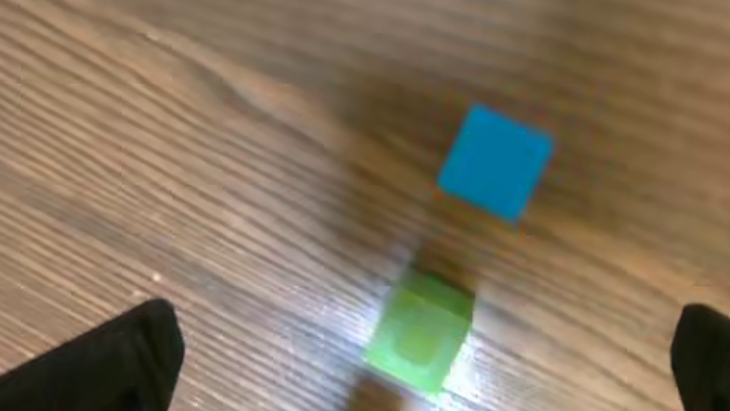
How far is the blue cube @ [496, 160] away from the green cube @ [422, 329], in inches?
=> 2.1 in
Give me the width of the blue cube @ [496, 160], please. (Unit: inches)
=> 1.0 in
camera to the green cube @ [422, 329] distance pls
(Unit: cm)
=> 15.2 cm
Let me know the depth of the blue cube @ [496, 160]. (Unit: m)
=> 0.149 m
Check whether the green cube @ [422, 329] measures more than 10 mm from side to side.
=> yep
